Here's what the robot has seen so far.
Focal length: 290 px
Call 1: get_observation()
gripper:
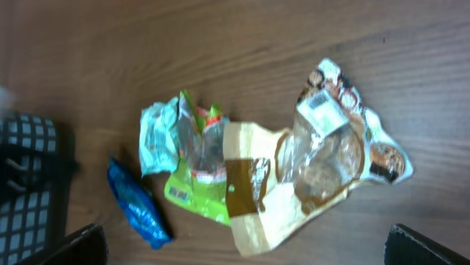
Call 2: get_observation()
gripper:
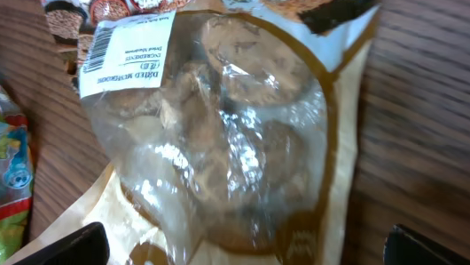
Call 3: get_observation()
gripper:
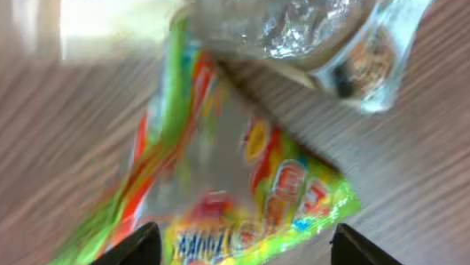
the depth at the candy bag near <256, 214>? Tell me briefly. I'd say 19.4 centimetres.
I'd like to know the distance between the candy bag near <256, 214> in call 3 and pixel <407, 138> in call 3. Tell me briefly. Roughly 11.8 centimetres.
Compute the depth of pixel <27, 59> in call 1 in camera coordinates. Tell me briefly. Pixel <27, 59> in call 1 sits about 80.5 centimetres away.
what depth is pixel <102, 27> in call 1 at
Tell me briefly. Depth: 62.8 centimetres.
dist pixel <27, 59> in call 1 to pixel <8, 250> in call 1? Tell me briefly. Estimated: 52.1 centimetres.
